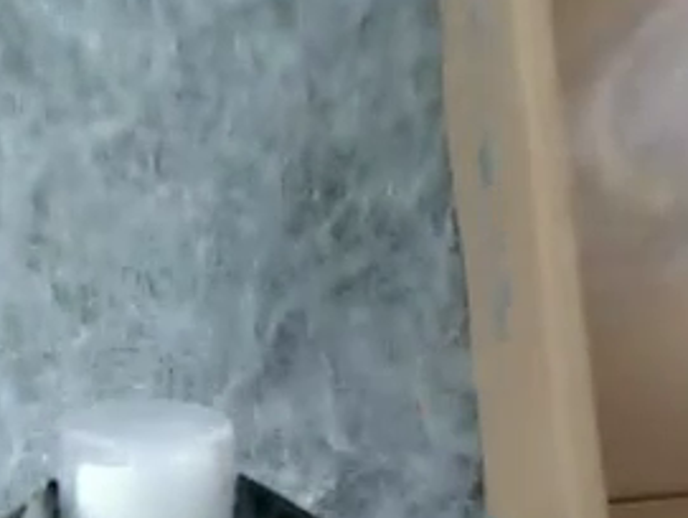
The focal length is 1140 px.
Q1. is the surface at 156,473 behind the surface at 361,272 depth-wise
A. No
B. Yes
A1. A.

Q2. Depth to the surface at 366,239, please.
A. 48.8 inches
B. 16.8 inches
C. 9.8 inches
D. 28.6 inches
A2. C.

Q3. Check whether the distance from the camera to the surface at 374,224 is below 13 inches.
A. No
B. Yes
A3. B.

